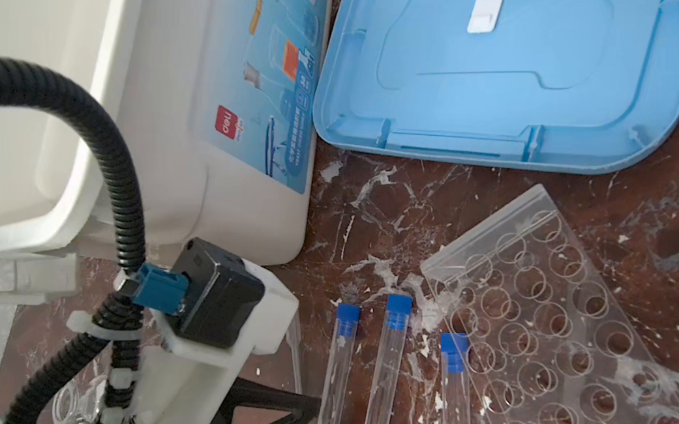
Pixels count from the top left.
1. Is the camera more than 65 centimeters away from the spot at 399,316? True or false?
False.
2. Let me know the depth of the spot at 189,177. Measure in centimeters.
~25.7 centimeters.
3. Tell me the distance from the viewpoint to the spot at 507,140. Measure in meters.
~0.264 meters.
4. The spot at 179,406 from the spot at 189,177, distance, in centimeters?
~12.1 centimeters.
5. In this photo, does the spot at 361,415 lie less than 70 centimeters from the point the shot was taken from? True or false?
True.
